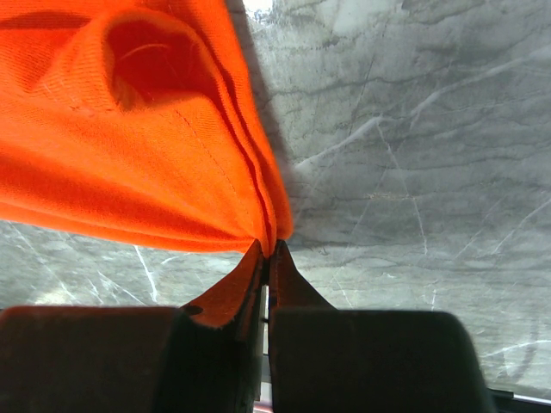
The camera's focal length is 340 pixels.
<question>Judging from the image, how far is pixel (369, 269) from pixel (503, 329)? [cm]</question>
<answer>roughly 8.8 cm</answer>
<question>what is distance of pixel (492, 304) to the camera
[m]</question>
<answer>roughly 0.155 m</answer>
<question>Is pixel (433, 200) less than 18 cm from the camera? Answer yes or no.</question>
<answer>yes</answer>
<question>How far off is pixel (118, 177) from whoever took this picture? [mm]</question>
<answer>roughly 128 mm</answer>
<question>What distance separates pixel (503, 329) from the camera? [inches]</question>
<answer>roughly 6.9 in</answer>
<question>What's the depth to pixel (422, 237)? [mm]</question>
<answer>roughly 125 mm</answer>
